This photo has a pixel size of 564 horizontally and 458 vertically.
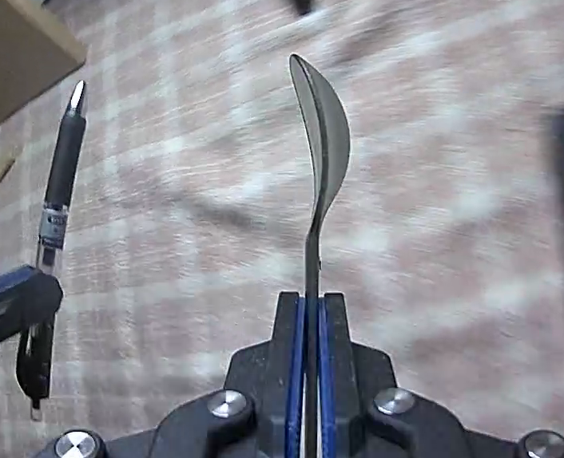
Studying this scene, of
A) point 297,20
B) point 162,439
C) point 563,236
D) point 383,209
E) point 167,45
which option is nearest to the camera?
point 162,439

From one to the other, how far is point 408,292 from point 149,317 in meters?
0.15

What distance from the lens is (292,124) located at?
24.8cm

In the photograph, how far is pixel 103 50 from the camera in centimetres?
33.9

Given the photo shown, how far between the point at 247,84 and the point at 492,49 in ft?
0.44

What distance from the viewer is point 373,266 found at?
0.22 metres

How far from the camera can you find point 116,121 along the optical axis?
313 mm

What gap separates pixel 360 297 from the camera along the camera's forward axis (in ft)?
0.71

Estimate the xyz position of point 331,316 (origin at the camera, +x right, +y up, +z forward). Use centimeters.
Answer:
(1.2, -2.1, 11.6)

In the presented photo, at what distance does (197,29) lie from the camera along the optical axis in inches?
11.56

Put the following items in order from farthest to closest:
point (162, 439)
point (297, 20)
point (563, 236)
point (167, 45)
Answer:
point (167, 45) → point (297, 20) → point (563, 236) → point (162, 439)

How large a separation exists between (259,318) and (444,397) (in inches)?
3.75

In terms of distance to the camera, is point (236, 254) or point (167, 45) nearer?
point (236, 254)

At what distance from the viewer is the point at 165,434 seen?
0.246 ft

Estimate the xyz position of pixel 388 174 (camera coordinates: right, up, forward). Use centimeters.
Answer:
(4.8, 2.5, 22.0)

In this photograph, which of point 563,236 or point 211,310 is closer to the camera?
point 563,236

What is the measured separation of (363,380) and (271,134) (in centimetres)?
18.0

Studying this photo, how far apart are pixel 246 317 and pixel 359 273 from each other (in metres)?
0.06

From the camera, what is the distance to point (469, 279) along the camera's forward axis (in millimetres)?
195

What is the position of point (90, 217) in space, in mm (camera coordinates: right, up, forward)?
(-126, 5, 309)

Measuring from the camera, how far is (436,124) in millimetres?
212

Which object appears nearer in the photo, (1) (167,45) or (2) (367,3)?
(2) (367,3)

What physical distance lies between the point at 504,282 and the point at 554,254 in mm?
24
